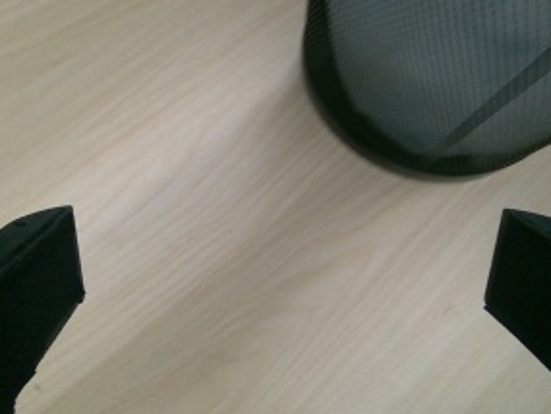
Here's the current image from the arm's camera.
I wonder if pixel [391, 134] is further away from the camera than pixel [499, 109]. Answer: Yes.
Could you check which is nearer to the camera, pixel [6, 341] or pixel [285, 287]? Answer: Pixel [6, 341].
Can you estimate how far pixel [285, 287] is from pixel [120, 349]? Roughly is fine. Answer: About 11cm.
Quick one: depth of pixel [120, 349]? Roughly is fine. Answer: About 24cm.
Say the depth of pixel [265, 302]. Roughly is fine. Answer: About 26cm.
